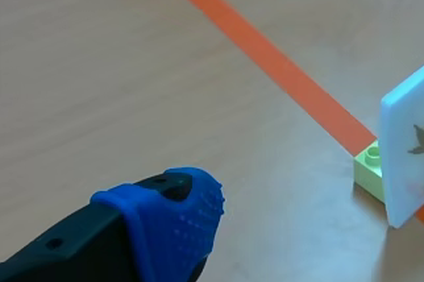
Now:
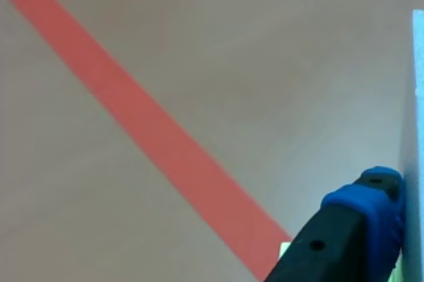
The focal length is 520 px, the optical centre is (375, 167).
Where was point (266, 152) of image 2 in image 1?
[337, 68]
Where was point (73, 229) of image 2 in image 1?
[211, 101]
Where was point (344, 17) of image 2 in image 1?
out of view
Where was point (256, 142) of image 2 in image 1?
[329, 62]
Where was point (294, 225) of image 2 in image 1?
[357, 111]
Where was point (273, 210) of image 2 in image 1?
[343, 102]
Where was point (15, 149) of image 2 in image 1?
[161, 50]
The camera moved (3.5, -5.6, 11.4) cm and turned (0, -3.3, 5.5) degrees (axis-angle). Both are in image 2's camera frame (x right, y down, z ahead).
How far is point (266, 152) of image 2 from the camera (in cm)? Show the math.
In image 1: (337, 68)
Lens distortion: small
With the camera's turn undone = (337, 68) rotated by (0, 3.3, -5.5) degrees = (358, 71)
Shift in x = 358 - 266 = 92 px
Pixels from centre = 358 - 375 = -17 px
Depth = (focal length · move right - pixels from centre · move ahead) / shift = (520 · 3.5 - (-17) · 11.4) / 92 = (1820 - (-193.8)) / 92 = 2013.8 / 92 = 21.9 cm
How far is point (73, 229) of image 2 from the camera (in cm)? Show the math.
In image 1: (211, 101)
Lens distortion: too large to triangulate
Estimated depth ≈ 20.4 cm
